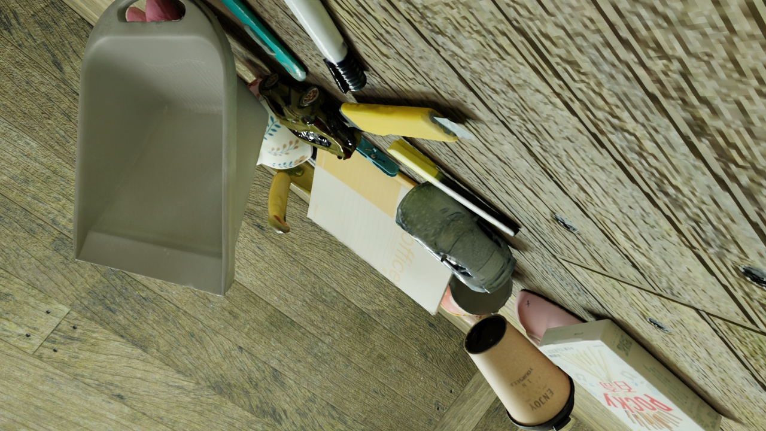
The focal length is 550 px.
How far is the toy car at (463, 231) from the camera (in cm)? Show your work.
Edge pixels: (408, 191), (508, 281)
Actual size ≈ 12.2 cm
Size in pixels = √((508 - 408)² + (281 - 191)²) = 135 px
Distance = focal length · actual size / size in pixels = 550 · 12.2 / 135 = 49.7 cm
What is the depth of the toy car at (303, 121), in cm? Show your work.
Edge pixels: (263, 77), (351, 156)
Actual size ≈ 11.8 cm
Size in pixels = √((351 - 263)² + (156 - 77)²) = 118 px
Distance = focal length · actual size / size in pixels = 550 · 11.8 / 118 = 55.0 cm
